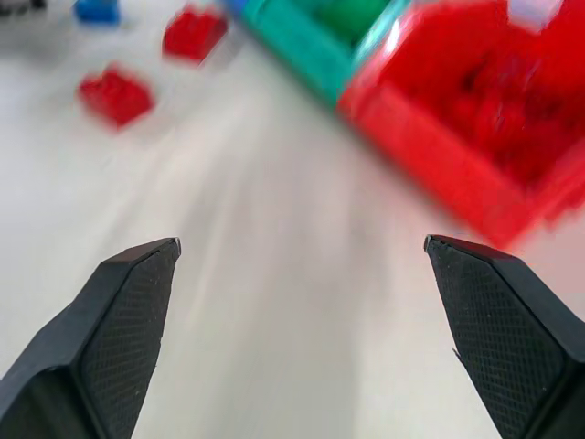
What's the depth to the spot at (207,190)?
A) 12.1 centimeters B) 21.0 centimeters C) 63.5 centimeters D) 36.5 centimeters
B)
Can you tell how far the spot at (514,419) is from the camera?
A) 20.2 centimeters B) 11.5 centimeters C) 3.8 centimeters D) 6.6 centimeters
D)
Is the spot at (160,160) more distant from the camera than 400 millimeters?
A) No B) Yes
A)
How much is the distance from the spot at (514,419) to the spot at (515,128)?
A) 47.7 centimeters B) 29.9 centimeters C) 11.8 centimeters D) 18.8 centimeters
D)
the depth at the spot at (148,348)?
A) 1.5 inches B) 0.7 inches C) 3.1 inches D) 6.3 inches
C)
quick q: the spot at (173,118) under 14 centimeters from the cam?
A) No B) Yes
A)
